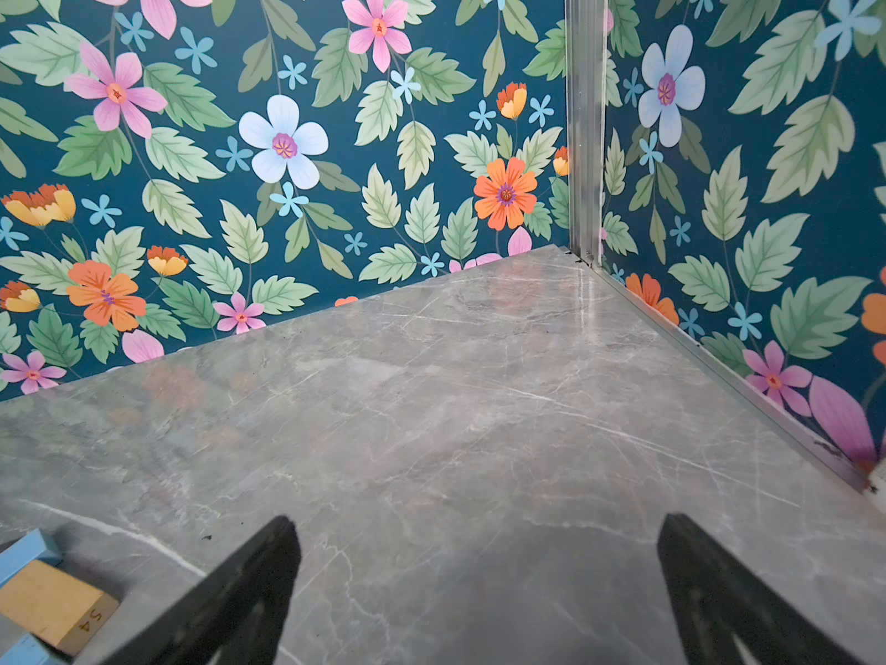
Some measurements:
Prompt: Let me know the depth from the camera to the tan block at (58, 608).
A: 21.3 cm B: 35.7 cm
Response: A

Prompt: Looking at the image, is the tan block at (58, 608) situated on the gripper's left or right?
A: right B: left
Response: B

